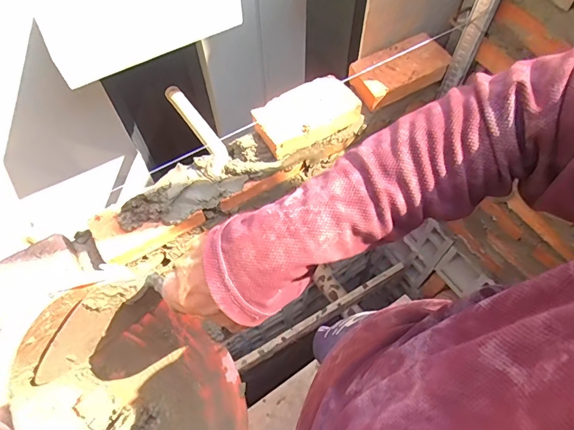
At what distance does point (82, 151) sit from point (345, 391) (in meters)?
1.971

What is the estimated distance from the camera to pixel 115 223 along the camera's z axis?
745 millimetres

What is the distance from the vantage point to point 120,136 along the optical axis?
205.1cm

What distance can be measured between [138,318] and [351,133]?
54.7 cm

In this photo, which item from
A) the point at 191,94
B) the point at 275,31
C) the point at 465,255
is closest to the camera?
the point at 465,255

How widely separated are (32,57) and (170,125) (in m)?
0.719

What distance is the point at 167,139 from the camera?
2.296 meters

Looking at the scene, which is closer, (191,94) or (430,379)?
(430,379)

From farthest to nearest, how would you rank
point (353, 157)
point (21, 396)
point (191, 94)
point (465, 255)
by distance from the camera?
point (191, 94) > point (465, 255) > point (21, 396) > point (353, 157)

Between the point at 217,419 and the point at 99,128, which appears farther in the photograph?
the point at 99,128

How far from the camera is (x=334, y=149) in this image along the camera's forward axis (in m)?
0.847

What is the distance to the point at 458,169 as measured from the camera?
0.285 meters

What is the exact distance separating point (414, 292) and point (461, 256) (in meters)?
0.407

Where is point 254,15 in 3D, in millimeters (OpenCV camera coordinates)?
(-139, -870, 1799)

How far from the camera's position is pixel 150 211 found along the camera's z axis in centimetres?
72.7

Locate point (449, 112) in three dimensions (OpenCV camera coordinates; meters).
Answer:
(0.114, -0.072, 0.291)

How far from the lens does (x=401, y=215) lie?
302mm

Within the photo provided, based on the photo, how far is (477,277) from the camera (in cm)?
116.2

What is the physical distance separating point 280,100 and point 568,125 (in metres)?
0.579

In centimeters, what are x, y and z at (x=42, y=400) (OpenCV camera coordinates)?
(-26.4, 20.1, 44.7)

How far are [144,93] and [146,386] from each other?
1871 mm

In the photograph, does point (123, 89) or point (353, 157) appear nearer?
point (353, 157)

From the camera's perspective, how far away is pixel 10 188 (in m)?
1.762
